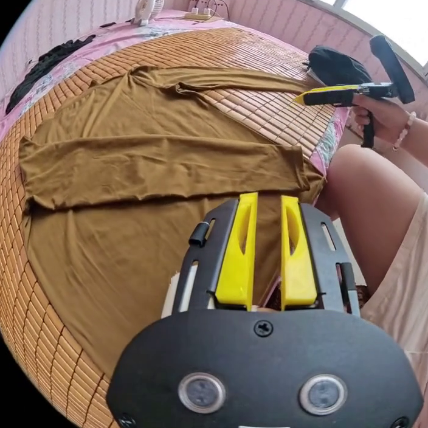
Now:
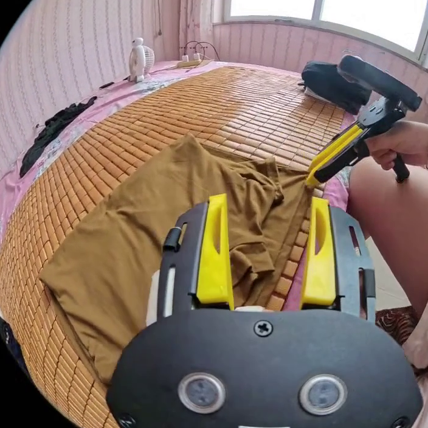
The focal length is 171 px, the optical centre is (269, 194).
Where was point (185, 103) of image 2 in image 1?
[187, 54]
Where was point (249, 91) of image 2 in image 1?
[253, 57]
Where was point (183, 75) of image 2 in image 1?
[189, 27]
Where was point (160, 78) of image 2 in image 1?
[165, 25]
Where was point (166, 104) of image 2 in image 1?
[168, 52]
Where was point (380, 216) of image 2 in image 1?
[351, 199]
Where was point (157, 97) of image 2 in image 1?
[159, 44]
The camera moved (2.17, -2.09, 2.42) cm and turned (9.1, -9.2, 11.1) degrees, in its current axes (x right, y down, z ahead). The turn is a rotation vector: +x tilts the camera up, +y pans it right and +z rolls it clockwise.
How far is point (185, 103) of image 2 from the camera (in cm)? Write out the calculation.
Match in image 1: (187, 54)
Lens distortion: too large to triangulate
Depth by eye ≈ 59.6 cm
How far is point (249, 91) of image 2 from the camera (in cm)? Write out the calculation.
Match in image 1: (253, 57)
Lens distortion: too large to triangulate
Depth by eye ≈ 70.5 cm
